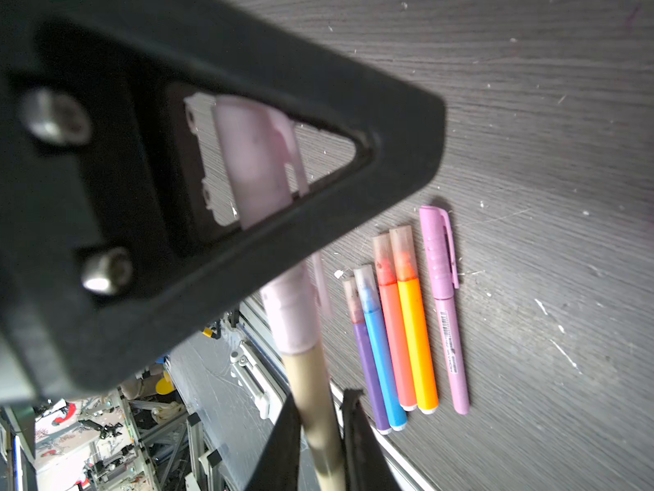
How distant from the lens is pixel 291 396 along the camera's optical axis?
8.9 centimetres

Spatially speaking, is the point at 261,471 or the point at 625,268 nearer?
the point at 261,471

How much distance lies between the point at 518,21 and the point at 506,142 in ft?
0.171

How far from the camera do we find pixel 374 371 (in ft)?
0.769

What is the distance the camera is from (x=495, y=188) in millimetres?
155

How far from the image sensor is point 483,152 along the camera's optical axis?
0.156m

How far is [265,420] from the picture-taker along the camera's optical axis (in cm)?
43.1

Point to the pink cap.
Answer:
(290, 314)

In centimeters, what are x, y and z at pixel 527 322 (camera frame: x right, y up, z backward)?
(11.5, -4.1, -15.8)

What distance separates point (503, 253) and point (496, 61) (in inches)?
3.78

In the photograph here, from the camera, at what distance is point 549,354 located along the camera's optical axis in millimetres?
154

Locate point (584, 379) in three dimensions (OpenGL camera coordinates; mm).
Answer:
(136, -66, -146)

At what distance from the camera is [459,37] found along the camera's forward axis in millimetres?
153

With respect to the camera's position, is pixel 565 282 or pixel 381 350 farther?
pixel 381 350

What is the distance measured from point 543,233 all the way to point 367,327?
0.138 meters

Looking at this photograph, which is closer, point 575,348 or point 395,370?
point 575,348

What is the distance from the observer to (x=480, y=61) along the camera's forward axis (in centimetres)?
14.9
